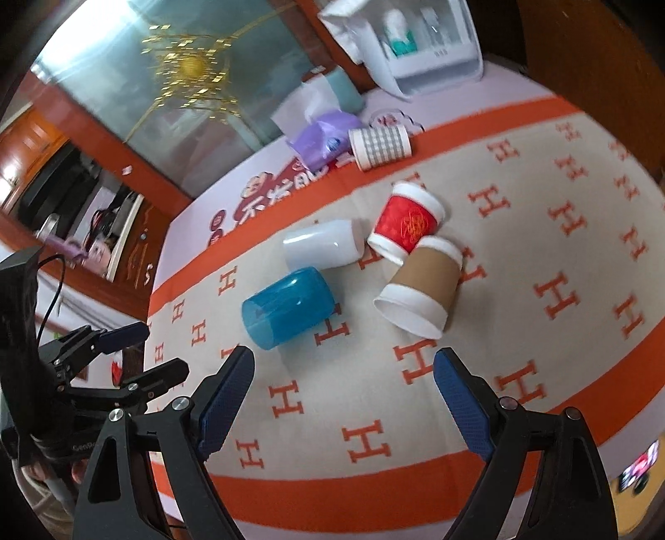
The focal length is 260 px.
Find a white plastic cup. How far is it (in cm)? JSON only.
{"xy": [331, 244], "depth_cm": 30.5}
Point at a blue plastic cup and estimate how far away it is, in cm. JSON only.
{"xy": [294, 304], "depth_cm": 29.6}
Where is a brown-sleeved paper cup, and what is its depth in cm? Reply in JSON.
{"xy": [416, 300], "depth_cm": 21.8}
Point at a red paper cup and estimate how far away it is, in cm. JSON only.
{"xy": [412, 214], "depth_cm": 26.7}
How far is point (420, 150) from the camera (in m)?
0.382
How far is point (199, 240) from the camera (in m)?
0.574
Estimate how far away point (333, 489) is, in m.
0.231
